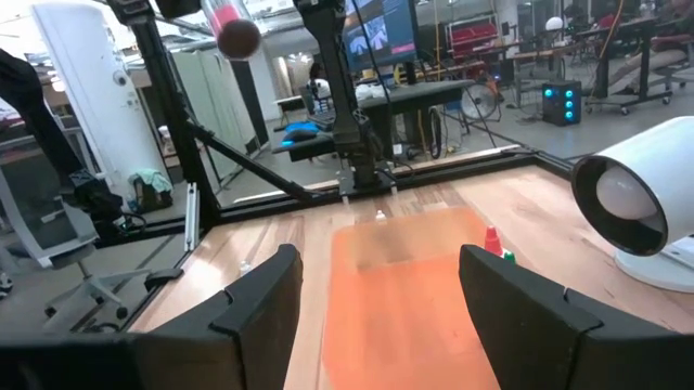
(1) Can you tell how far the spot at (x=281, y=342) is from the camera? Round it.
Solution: Maybe 8 cm.
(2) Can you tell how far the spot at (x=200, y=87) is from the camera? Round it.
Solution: Maybe 436 cm.
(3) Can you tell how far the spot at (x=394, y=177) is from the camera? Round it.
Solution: Maybe 78 cm.
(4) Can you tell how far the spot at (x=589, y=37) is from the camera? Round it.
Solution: Maybe 411 cm.
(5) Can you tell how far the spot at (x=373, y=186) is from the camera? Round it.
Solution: Maybe 76 cm.
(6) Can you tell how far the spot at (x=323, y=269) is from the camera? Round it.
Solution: Maybe 52 cm.
